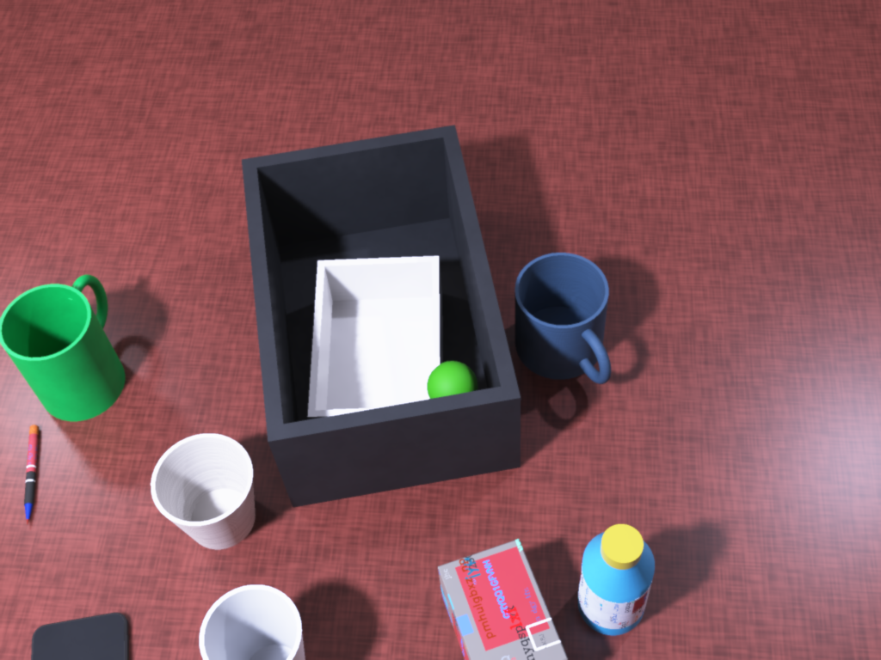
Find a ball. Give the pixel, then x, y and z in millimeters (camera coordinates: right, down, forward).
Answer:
(451,380), at (9, 41, 939)

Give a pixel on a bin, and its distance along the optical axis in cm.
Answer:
(374, 333), 108.0 cm

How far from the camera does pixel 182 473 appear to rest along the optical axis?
96.4 cm

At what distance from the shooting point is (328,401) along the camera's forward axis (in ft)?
3.417

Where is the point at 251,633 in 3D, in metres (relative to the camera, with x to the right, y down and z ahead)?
(-0.148, 0.238, 0.898)

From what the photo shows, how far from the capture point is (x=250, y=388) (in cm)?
106.1

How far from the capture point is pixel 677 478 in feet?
3.237

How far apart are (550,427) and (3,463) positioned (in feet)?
1.613

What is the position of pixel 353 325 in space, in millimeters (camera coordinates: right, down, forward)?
(-83, -4, 1087)

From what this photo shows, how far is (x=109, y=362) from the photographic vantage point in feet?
3.390

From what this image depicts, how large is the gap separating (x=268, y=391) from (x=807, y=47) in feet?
2.425

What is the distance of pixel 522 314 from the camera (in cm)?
99.5

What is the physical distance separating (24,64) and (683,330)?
0.810 meters

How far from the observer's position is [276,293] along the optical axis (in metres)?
1.035

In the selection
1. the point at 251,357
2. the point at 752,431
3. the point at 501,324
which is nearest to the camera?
the point at 501,324

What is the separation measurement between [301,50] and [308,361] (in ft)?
1.393

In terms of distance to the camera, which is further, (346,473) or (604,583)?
(346,473)

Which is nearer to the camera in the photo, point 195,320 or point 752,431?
point 752,431

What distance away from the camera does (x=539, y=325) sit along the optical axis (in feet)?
3.229
